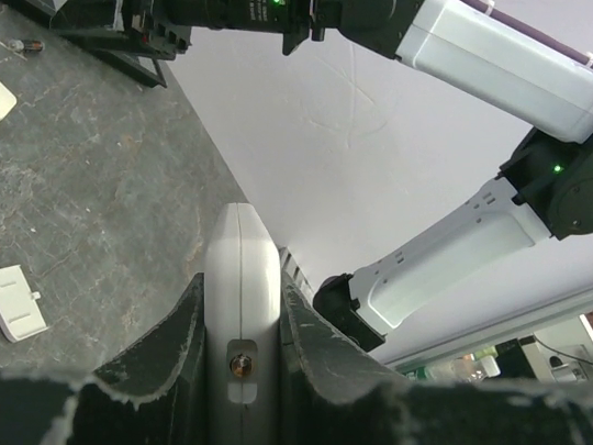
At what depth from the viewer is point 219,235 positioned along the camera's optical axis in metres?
0.108

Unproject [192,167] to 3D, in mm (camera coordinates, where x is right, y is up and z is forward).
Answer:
(-147, 77, 657)

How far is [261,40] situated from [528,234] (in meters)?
0.501

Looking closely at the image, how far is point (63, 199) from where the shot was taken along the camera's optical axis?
383mm

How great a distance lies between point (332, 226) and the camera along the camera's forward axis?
0.839m

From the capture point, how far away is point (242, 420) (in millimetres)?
83

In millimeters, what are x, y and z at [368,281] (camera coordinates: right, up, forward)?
(75, -64, 519)

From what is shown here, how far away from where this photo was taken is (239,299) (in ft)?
0.316

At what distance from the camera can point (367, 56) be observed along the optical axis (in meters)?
0.748

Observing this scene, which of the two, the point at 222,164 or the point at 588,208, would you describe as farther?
the point at 222,164

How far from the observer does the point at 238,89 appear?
776 millimetres

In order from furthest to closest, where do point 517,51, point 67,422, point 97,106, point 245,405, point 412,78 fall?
point 412,78, point 97,106, point 517,51, point 245,405, point 67,422

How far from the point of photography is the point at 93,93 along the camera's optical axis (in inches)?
19.78

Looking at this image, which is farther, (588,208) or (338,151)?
(338,151)

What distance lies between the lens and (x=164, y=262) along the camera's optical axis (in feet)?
1.586

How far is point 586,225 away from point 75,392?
1.592 feet

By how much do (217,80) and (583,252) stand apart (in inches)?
25.81

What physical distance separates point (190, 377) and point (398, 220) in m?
0.777

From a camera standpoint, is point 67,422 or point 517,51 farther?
point 517,51

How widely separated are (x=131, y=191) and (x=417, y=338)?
614 millimetres

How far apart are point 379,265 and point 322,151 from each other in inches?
12.62

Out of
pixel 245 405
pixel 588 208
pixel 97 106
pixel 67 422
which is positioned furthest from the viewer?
pixel 97 106

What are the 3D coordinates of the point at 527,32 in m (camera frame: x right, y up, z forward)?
(0.179, 0.148, 0.387)
